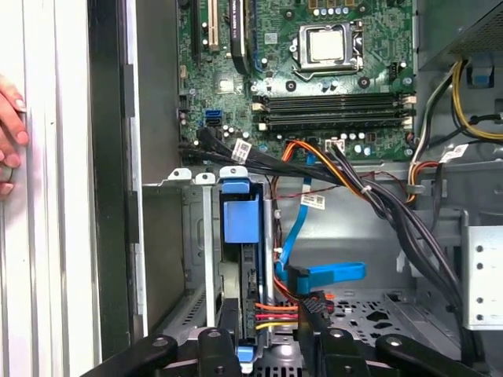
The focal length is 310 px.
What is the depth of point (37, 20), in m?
0.377
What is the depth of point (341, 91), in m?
0.326
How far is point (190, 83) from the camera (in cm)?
34.0
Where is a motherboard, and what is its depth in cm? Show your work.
Position in the image: (277, 71)
Opposite edges: (179, 80), (413, 80)
Apparent size = 413 - 179 = 234 px
True size ~ 24.7 cm
Distance from the camera = focal length * true size / apparent size = 310 * 24.7 / 234 = 32.7 cm
